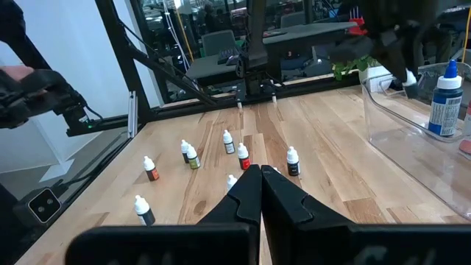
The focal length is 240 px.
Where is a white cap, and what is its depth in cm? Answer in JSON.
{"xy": [141, 205], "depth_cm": 32.9}
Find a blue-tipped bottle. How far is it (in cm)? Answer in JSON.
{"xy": [447, 91], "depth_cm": 36.4}
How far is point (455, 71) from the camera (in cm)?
35.9
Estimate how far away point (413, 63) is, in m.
0.348
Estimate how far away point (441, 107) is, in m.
0.376
